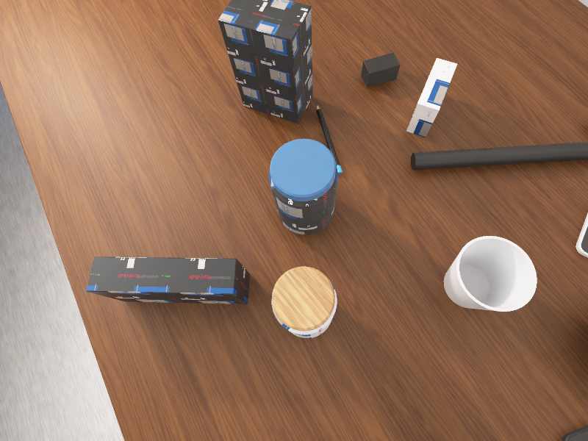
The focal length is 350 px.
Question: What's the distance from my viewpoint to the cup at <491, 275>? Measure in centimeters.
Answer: About 44.2cm

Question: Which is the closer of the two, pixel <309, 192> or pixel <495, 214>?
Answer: Pixel <309, 192>

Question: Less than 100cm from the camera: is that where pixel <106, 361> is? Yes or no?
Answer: Yes

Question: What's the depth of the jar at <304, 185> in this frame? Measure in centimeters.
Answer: About 37.8cm

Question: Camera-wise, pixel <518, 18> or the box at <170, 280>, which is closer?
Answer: The box at <170, 280>

